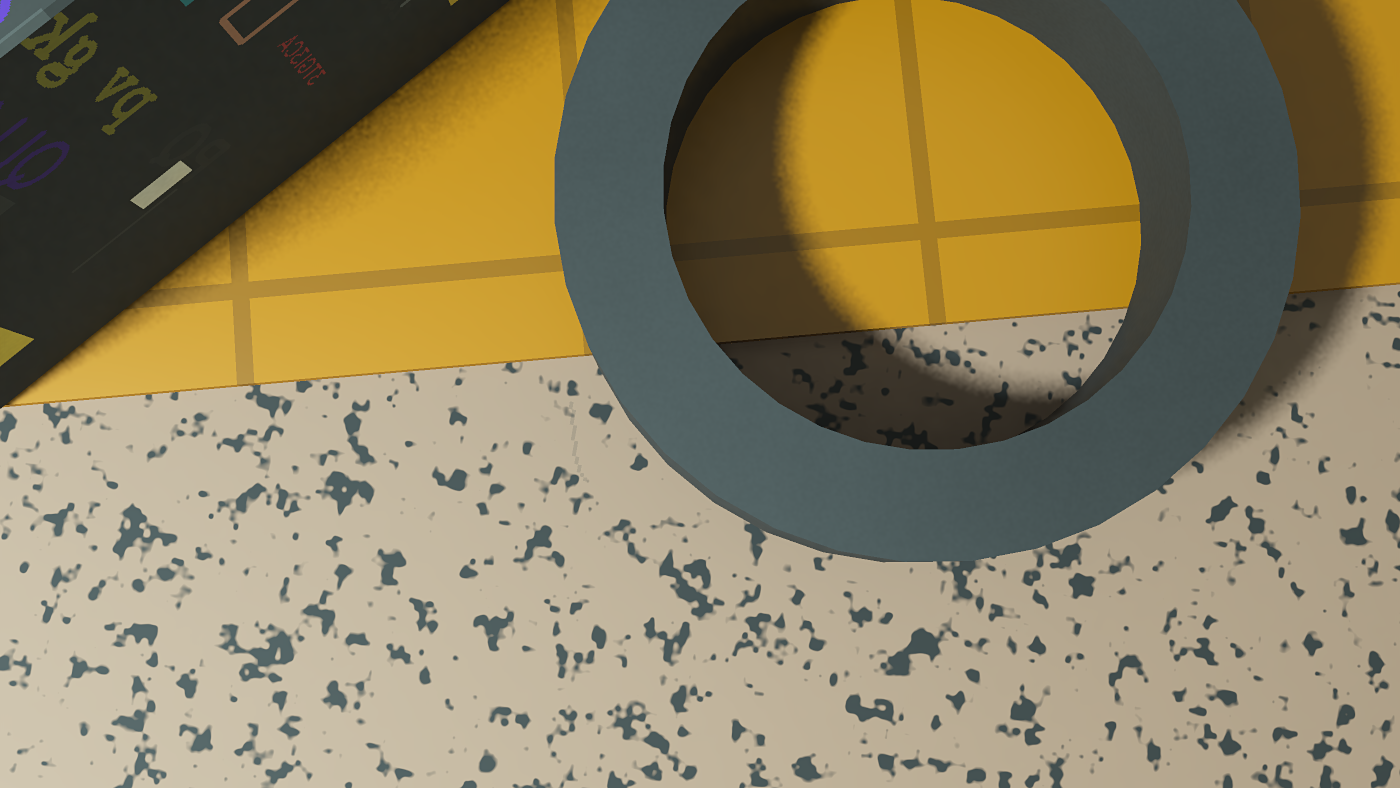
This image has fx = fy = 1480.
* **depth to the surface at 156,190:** 8.2 inches
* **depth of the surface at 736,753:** 9.0 inches
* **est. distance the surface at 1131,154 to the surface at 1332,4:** 1.7 inches
